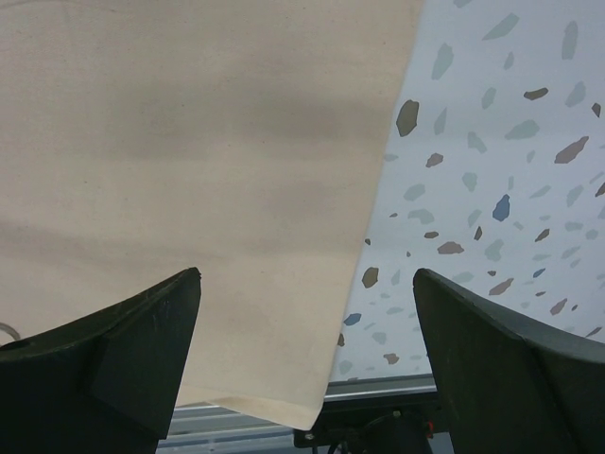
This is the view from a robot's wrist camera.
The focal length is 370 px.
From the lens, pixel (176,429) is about 36 cm away.
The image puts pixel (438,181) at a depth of 23 cm.
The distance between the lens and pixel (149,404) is 10 cm.
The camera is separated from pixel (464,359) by 10 cm.
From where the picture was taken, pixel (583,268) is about 30 cm away.
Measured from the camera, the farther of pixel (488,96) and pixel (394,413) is pixel (394,413).
